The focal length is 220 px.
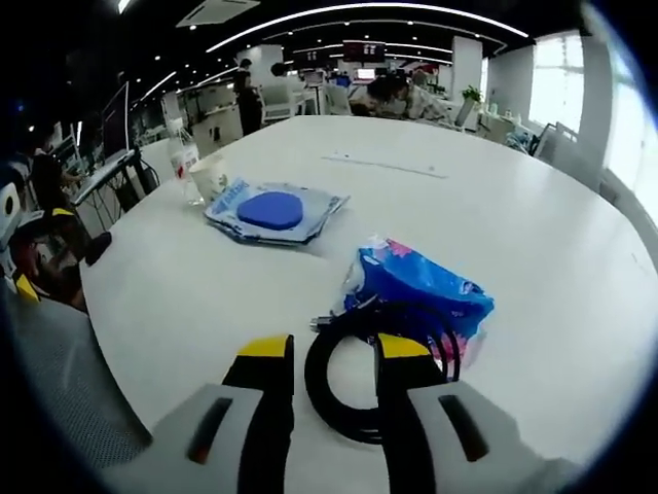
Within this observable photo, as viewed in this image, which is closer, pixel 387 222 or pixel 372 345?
pixel 372 345

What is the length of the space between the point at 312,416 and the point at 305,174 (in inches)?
15.93

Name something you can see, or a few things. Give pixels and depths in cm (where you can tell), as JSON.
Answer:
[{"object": "table", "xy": [534, 238]}, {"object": "blue packet", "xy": [416, 293], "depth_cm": 16.6}, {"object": "black cable coil", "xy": [344, 396]}, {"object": "blue pouch", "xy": [272, 213], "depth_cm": 30.2}]

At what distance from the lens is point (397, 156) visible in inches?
19.13

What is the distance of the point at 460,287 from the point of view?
170mm

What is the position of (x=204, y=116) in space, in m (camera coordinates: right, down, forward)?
(-3.235, -3.152, 4.064)

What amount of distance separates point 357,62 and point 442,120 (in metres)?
1.616

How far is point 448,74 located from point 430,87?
2.140 ft

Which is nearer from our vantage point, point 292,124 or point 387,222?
point 387,222

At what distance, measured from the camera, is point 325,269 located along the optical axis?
237 mm

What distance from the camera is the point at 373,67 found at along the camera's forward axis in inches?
93.39

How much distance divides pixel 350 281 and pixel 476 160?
1.875ft

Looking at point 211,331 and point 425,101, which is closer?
point 211,331

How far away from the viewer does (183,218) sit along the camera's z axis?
1.116ft

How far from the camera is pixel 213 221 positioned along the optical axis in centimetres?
30.7

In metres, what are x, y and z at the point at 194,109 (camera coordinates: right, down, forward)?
(-3.627, -3.487, 4.040)

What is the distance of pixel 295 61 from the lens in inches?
104.75

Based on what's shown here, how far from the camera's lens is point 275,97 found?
2.289 metres
